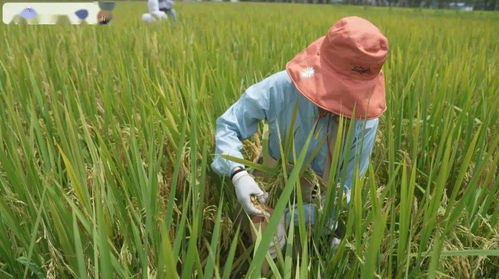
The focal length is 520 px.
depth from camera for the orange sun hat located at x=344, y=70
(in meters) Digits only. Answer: 1.77
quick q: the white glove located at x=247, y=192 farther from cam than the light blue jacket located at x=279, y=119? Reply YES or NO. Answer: NO
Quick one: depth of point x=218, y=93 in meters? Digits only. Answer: 2.34
